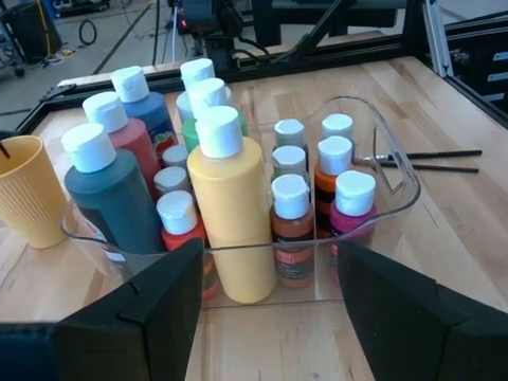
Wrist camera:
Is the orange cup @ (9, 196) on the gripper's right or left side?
left

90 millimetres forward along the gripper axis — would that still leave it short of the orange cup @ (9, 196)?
yes

